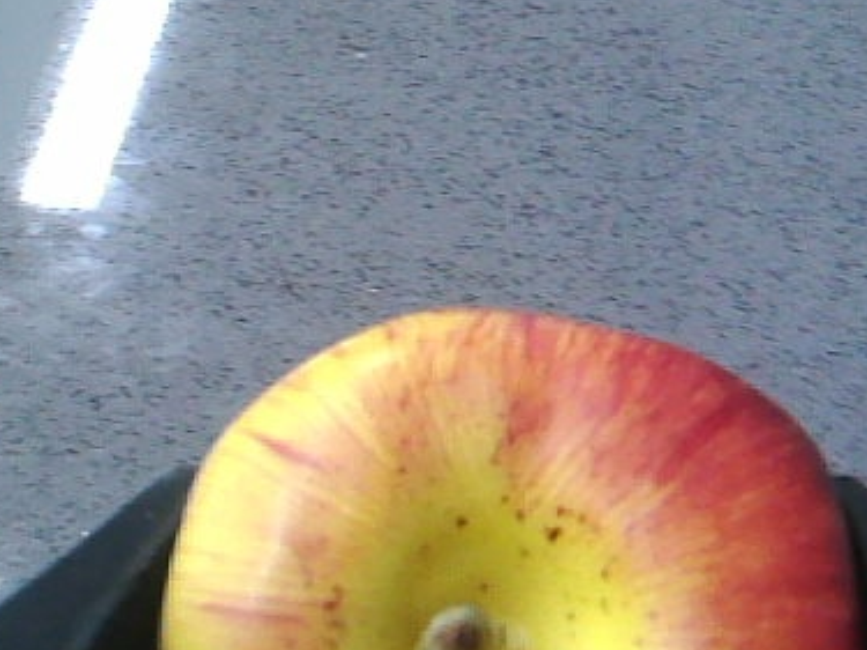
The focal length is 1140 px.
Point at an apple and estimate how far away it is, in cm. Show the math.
Pixel: (512, 595)
Opposite edges: (167, 584), (854, 584)
Apparent span = 854 − 167 = 687 px
Real span ≈ 5.7 cm
Distance = focal length × real span ÷ apparent span = 1140 × 5.7 ÷ 687 = 9.5 cm
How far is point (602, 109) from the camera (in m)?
0.490
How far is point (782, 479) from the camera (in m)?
0.099
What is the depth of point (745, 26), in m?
0.531
